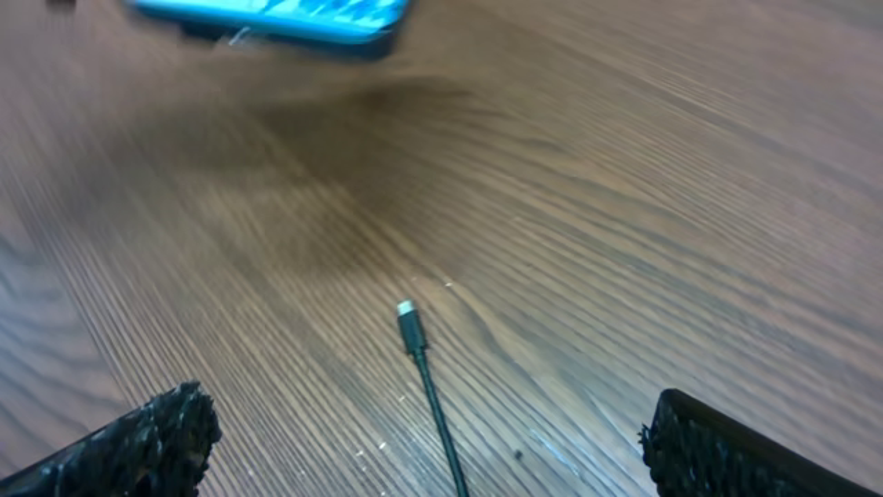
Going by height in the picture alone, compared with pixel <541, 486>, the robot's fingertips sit higher.
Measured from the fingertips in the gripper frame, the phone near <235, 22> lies 7.9 centimetres to the left, 7.9 centimetres up and 12.1 centimetres forward.
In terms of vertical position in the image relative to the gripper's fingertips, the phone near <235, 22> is further up.
